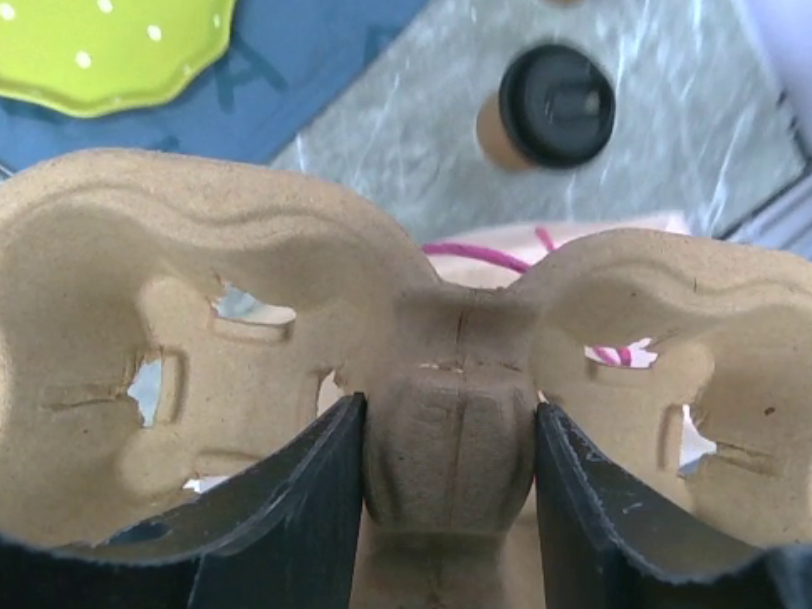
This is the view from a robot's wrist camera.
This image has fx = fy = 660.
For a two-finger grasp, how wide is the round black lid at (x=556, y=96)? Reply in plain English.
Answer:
The width across the round black lid at (x=556, y=96) works out to 0.084 m.
